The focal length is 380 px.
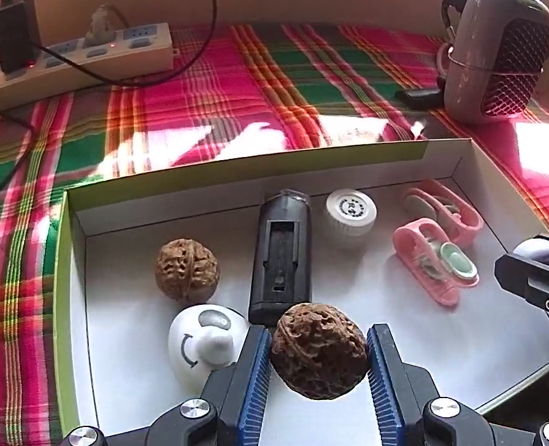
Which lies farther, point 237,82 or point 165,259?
point 237,82

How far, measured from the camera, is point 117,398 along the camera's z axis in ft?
0.439

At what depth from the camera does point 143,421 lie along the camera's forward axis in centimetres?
12.9

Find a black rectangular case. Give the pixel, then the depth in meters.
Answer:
[282, 260], 0.163 meters

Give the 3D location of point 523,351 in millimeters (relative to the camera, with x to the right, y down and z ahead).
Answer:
(129, 67, 159)

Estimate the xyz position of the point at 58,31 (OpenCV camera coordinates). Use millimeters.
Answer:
(-258, -223, 349)

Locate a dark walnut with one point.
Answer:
(319,359)

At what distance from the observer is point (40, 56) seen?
295 millimetres

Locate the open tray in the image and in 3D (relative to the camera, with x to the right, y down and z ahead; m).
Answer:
[256,185], at (-0.009, -0.020, 0.198)

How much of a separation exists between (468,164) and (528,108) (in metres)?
0.248

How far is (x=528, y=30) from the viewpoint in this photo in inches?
9.12

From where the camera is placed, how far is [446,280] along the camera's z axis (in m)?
0.181

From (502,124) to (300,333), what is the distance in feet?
1.108

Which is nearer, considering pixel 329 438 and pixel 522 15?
pixel 329 438

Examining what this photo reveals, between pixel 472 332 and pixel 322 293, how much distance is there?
0.264ft

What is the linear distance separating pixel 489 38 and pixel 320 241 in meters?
0.214

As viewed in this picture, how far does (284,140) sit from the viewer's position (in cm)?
25.5

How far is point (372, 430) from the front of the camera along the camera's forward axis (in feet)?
0.438

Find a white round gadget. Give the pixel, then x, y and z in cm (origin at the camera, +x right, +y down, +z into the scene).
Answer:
[200,348], at (-2.7, 4.5, 13.0)

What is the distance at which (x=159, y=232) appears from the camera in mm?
191

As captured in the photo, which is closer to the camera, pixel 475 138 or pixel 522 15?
pixel 522 15
